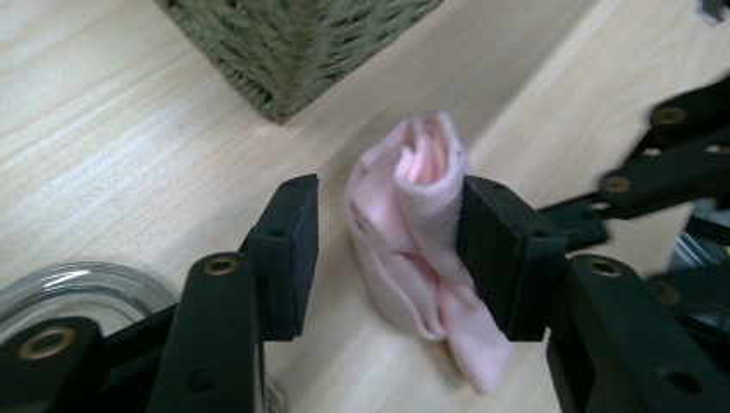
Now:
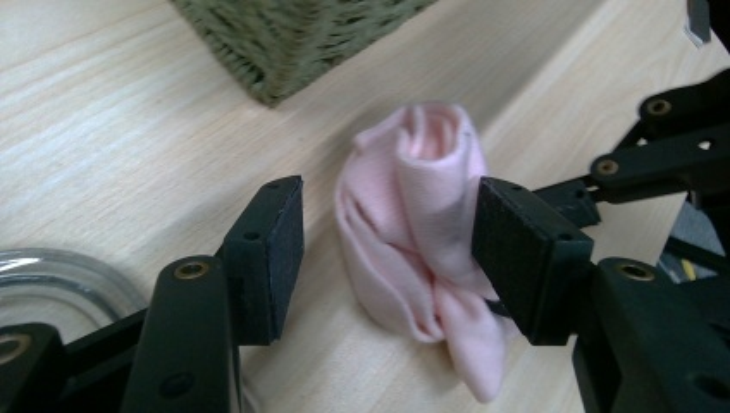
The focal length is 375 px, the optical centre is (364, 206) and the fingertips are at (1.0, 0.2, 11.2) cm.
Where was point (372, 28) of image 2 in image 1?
[370, 43]
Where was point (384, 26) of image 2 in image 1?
[381, 40]
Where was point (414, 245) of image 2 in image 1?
[416, 247]
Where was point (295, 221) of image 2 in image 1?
[313, 219]
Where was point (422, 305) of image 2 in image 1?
[427, 305]
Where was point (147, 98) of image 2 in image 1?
[170, 125]
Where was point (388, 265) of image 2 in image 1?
[395, 267]
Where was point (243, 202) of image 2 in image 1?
[261, 208]
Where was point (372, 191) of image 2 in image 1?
[377, 197]
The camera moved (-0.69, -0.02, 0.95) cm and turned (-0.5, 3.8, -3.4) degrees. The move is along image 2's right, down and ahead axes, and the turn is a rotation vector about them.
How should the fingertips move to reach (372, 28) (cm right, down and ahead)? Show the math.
In image 1: (370, 43)
Lens distortion: small
Without the rotation = (370, 43) rotated by (0.5, -3.8, 3.4) degrees = (355, 39)
Disparity in x = 355 − 372 = -17 px
Pixels from centre = 355 − 364 = -9 px
Depth = (focal length × move right − pixels from centre × move ahead) ÷ disparity = (375 × (-0.69) − (-9) × 0.95) ÷ (-17) = (-258.75 − (-8.55)) ÷ (-17) = -250.2 ÷ (-17) = 14.7 cm
Right of the camera = (x − centre x) × depth ÷ focal length = (372 − 364) × 14.7 ÷ 375 = 0.3 cm
Down from the camera = (y − centre y) × depth ÷ focal length = (28 − 206) × 14.7 ÷ 375 = -7.0 cm
From the fingertips = (right, down, depth) − fingertips = (0.3, -7.0, 14.7) − (1.0, 0.2, 11.2) = (-0.7, -7.2, 3.5) cm
Between the fingers? no
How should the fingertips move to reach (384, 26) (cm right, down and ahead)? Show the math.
In image 1: (381, 40)
Lens distortion: small
Without the rotation = (381, 40) rotated by (0.5, -3.8, 3.4) degrees = (366, 37)
Disparity in x = 366 − 384 = -18 px
Pixels from centre = 366 − 364 = 2 px
Depth = (focal length × move right − pixels from centre × move ahead) ÷ disparity = (375 × (-0.69) − 2 × 0.95) ÷ (-18) = (-258.75 − 1.9) ÷ (-18) = -260.65 ÷ (-18) = 14.5 cm
Right of the camera = (x − centre x) × depth ÷ focal length = (384 − 364) × 14.5 ÷ 375 = 0.8 cm
Down from the camera = (y − centre y) × depth ÷ focal length = (26 − 206) × 14.5 ÷ 375 = -7.0 cm
From the fingertips = (right, down, depth) − fingertips = (0.8, -7.0, 14.5) − (1.0, 0.2, 11.2) = (-0.2, -7.2, 3.3) cm
Between the fingers? no
